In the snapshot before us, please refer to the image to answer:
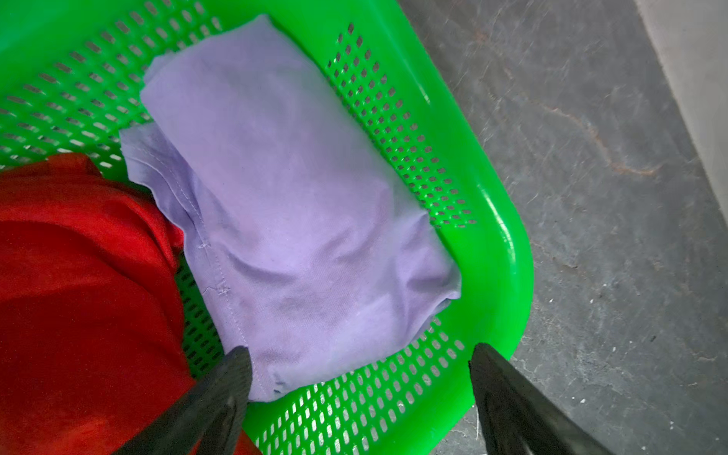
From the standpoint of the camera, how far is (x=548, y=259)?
0.28m

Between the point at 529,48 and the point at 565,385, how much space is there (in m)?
0.35

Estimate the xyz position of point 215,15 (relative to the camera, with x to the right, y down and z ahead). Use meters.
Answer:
(-0.079, -0.106, 0.133)

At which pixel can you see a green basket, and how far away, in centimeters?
(491, 236), 15.5 centimeters

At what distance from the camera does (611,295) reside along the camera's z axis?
0.31 m

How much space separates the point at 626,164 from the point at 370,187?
0.32 meters

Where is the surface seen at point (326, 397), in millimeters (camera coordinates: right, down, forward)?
(-28, 117, 194)

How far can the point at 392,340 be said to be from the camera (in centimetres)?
17.9

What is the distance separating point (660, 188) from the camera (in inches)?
12.02

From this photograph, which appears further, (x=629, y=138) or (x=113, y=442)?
(x=629, y=138)

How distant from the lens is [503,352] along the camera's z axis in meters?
0.15

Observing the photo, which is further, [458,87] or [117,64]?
[458,87]

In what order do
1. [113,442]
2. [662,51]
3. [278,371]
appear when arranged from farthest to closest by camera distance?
1. [662,51]
2. [278,371]
3. [113,442]

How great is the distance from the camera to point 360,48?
137 mm

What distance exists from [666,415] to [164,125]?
0.62m

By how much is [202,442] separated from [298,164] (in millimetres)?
119

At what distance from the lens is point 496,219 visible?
0.487 feet

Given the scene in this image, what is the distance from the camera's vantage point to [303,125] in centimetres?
15.1
